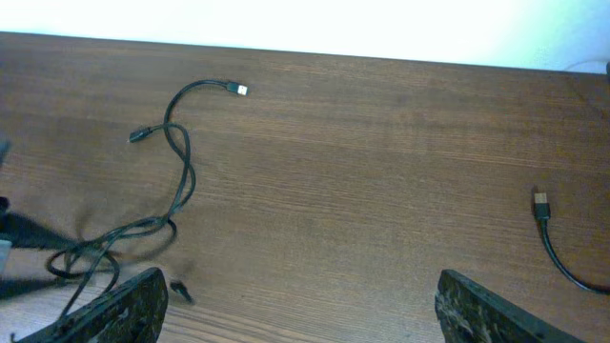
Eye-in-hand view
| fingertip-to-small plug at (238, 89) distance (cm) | 41.7 |
